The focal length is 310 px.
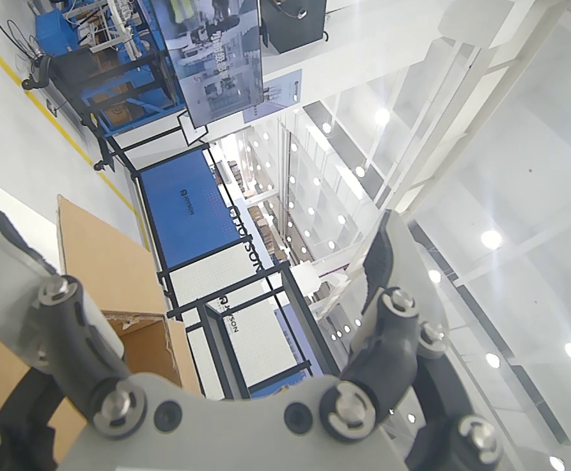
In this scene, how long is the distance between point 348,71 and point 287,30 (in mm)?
1147

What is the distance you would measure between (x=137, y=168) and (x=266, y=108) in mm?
1925

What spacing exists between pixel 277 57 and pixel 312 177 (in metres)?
3.968

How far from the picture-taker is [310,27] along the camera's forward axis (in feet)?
11.372

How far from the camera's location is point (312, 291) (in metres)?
7.842

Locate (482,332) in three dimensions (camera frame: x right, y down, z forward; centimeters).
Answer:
(503.0, 247.1, 878.7)

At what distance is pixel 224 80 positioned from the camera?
2.672 m

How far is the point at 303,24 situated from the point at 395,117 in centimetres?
410.9

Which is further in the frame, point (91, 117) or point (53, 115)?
point (91, 117)

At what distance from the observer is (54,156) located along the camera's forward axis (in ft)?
6.175

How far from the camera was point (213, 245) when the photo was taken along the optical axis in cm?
353.2

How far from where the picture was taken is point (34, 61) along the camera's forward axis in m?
1.924

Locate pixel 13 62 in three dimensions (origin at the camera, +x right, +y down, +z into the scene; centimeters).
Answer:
(-185.9, -117.6, 166.6)

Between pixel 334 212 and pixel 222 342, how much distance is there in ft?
22.391

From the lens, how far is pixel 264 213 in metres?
7.345

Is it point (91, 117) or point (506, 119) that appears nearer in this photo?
point (91, 117)

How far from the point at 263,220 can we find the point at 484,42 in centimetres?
508.8

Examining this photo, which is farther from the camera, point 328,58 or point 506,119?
point 506,119

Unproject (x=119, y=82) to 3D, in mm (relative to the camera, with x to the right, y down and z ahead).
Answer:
(-1578, -1471, 2587)

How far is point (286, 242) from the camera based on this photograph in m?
7.566

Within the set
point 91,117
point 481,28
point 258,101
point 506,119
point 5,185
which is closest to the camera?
point 5,185

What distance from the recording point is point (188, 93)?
101.95 inches

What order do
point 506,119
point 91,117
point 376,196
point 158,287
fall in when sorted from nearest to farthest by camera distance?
point 158,287, point 91,117, point 506,119, point 376,196
